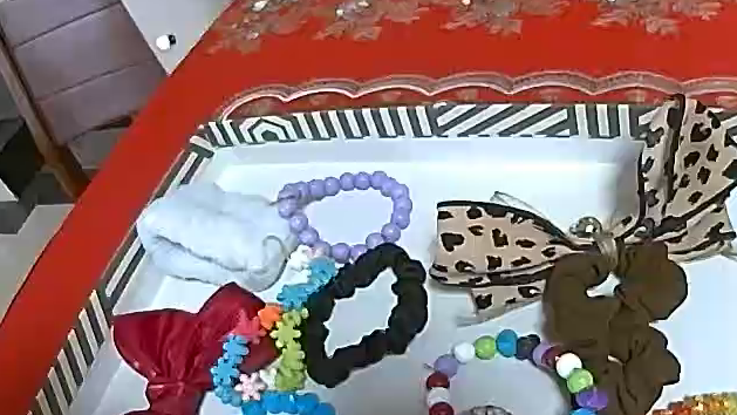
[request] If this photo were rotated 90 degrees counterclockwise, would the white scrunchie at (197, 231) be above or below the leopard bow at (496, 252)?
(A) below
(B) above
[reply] (A)
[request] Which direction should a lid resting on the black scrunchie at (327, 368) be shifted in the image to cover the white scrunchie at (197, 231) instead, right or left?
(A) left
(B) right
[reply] (A)
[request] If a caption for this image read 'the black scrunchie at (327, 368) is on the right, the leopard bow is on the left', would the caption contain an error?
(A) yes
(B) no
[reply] (A)
